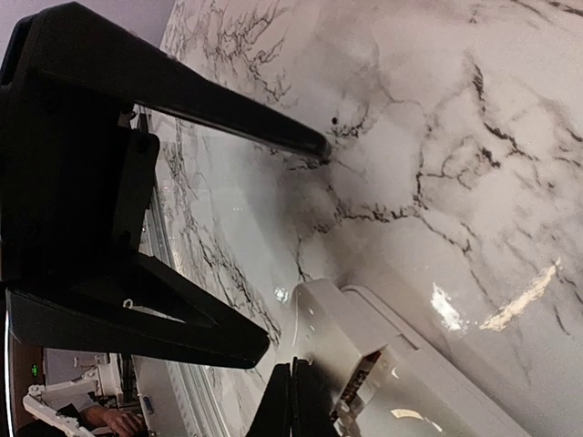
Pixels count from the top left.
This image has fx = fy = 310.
**How far into the scene is the spot at pixel (x=435, y=249), counting from the camera? [centimeters] Digits only.**
8.0

**Estimate depth: the spot at pixel (x=204, y=28). [centimeters] Digits only.**
25.7

**what depth is the spot at pixel (x=340, y=257) at
[centimeters] Digits only.**
11.1

